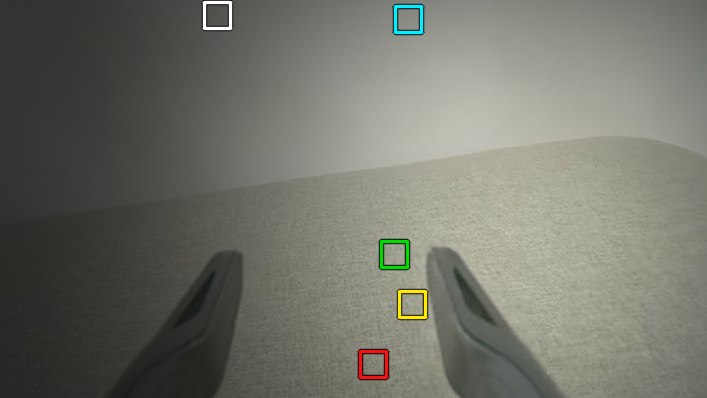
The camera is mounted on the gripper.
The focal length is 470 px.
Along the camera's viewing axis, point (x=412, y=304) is 9.2 in out.
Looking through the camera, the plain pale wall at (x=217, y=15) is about 20.1 in away.
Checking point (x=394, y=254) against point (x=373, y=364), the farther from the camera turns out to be point (x=394, y=254).
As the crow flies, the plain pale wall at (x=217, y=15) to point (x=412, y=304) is 16.1 in.
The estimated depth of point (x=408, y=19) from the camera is 20.7 in.
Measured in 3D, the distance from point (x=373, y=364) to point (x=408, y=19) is 16.6 in.
